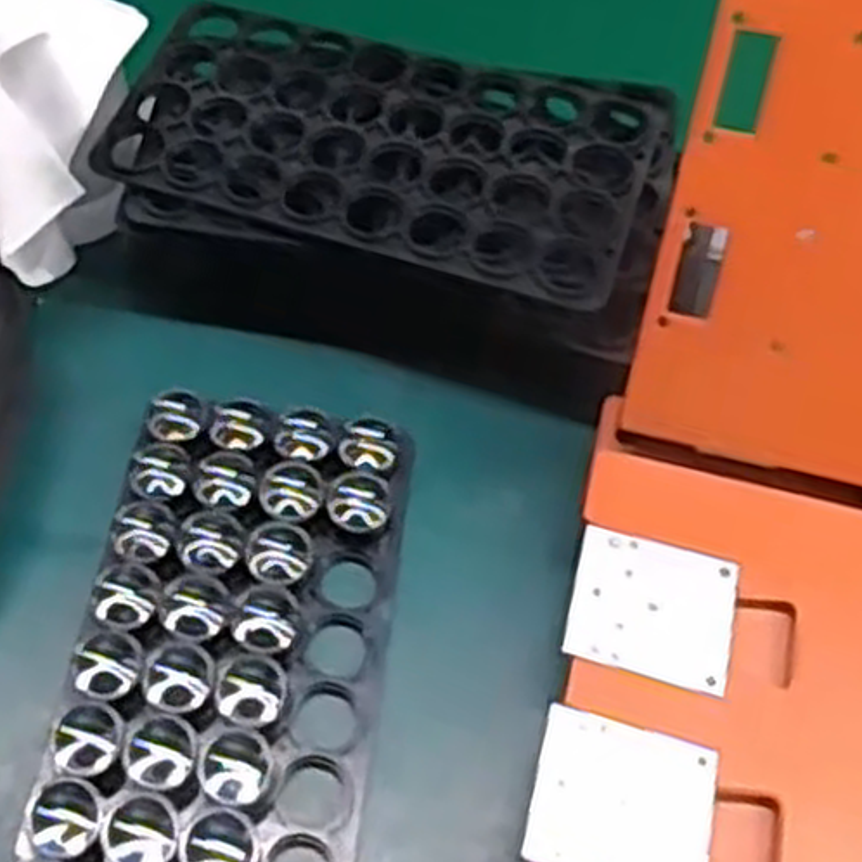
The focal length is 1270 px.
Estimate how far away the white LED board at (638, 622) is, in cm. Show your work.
Opposite edges: (571, 591), (733, 633)
Real size ≈ 5.2 cm
Apparent size = sqrt((733 - 571)^2 + (633 - 591)^2) = 167 px
Depth = focal length * real size / apparent size = 1270 * 5.2 / 167 = 39.5 cm
